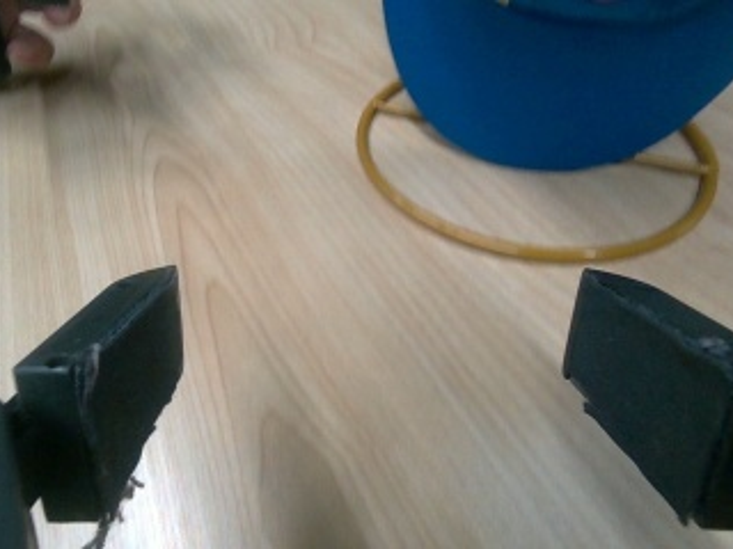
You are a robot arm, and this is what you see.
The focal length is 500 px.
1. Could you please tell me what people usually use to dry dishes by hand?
A tea towel
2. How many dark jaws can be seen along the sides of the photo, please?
There are two dark jaws.
3. What is the true 3D distance from point 566,165 to point 218,250, in centimeters?
15.3 cm.
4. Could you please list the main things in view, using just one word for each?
Cap, stand, table, gripper, hand
5. Would point 218,250 be farther from the viewpoint than point 660,316? Return a boolean.
True
6. Are the camera and the cap at pixel 573,78 more than 11 cm apart? Return a boolean.
True
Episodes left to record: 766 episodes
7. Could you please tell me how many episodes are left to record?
There are 766 episodes left to record.
8. What's the spatial distance between point 544,223 and the cap at pixel 573,78, in centimeters?
5.5 cm.
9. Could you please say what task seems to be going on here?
The gripper seems to be open over a wooden surface, perhaps about to handle the blue cap-like object on the stand.
